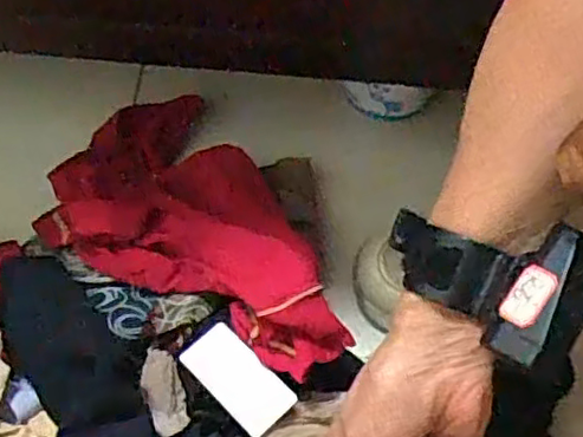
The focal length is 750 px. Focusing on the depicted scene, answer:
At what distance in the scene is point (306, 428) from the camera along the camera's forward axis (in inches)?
20.51

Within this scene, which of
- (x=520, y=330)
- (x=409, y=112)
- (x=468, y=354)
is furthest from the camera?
(x=409, y=112)

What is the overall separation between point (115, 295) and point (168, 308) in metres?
0.045

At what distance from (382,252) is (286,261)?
0.308ft

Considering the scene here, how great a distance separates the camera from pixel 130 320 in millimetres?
556

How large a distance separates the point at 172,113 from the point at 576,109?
420 mm

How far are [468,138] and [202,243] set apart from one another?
240 millimetres

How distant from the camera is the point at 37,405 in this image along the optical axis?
1.683ft

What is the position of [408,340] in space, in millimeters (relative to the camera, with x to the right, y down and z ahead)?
(59, 62, 381)

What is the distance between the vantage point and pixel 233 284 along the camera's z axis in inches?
20.35

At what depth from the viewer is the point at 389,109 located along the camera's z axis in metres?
0.687

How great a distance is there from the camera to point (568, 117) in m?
0.352

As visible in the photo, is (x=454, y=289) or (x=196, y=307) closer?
(x=454, y=289)

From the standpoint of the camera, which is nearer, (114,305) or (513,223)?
(513,223)

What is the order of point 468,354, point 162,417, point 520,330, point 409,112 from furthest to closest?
point 409,112
point 162,417
point 468,354
point 520,330

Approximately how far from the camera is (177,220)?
555 millimetres

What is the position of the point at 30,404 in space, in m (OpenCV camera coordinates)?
(-0.181, 0.129, 0.512)

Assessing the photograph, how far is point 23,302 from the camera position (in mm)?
563

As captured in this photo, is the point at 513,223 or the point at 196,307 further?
the point at 196,307

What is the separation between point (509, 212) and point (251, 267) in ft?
0.678

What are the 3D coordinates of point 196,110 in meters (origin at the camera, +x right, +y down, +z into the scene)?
(-0.088, -0.101, 0.694)

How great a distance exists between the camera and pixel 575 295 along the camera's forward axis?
349 mm

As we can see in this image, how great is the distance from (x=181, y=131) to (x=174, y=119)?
1.3cm
